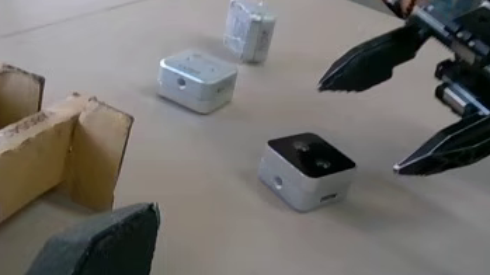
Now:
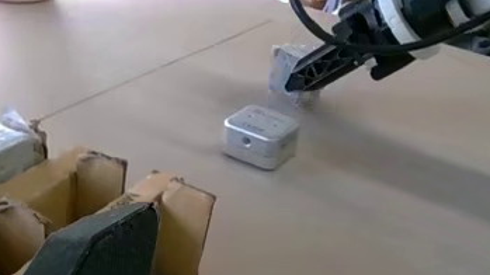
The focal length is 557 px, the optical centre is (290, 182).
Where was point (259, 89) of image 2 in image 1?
[203, 38]
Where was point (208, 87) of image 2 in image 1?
[151, 32]
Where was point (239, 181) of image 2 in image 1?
[170, 120]
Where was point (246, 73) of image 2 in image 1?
[192, 23]
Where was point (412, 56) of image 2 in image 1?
moved
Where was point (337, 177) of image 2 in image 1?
[272, 125]
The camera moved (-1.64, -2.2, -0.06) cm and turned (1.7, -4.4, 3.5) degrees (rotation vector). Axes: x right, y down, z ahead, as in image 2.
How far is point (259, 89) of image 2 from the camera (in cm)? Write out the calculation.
In image 1: (203, 38)
Lens distortion: small
Corrected for the turn = (203, 38) rotated by (-1.7, 4.4, -3.5) degrees = (239, 61)
Disparity in y = 61 - 89 = -28 px
Pixels from centre = 61 - 182 = -121 px
Depth = (focal length * move down - pixels from centre * move ahead) / disparity = (557 * (-2.2) - (-121) * (-0.06)) / (-28) = (-1225.4 - 7.26) / (-28) = -1232.66 / (-28) = 44.0 cm
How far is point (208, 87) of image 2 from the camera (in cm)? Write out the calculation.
In image 1: (151, 32)
Lens distortion: small
Corrected for the turn = (151, 32) rotated by (-1.7, 4.4, -3.5) degrees = (188, 59)
Disparity in y = 59 - 87 = -28 px
Pixels from centre = 59 - 182 = -123 px
Depth = (focal length * move down - pixels from centre * move ahead) / disparity = (557 * (-2.2) - (-123) * (-0.06)) / (-28) = (-1225.4 - 7.38) / (-28) = -1232.78 / (-28) = 44.0 cm
